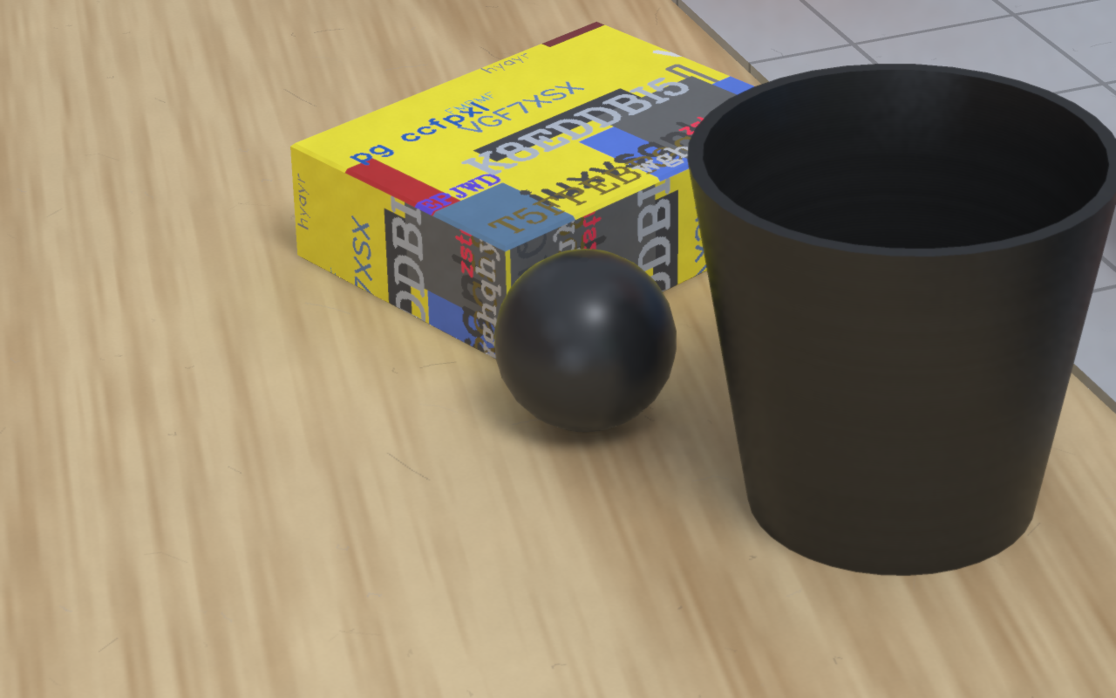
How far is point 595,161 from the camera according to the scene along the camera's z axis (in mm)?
717

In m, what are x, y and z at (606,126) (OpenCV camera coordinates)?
(0.011, -0.052, 0.733)

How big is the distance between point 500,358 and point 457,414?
0.02m

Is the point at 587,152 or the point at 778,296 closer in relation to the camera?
the point at 778,296

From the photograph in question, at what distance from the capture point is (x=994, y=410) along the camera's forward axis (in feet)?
1.97

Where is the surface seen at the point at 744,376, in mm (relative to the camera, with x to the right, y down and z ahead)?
(36, 5, 614)

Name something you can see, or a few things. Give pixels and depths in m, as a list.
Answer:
- cup (899, 347): 0.586 m

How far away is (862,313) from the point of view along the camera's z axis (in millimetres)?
583

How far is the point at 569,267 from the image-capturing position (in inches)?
25.81

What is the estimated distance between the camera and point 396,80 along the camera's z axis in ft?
2.72

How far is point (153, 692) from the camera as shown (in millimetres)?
593

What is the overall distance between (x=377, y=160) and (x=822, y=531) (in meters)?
0.16

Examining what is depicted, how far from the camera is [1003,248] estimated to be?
1.886ft

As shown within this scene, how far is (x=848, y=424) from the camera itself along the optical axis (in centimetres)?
60.1

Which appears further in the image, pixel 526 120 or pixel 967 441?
pixel 526 120

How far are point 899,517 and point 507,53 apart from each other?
26.7 centimetres

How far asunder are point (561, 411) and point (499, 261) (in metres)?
0.04
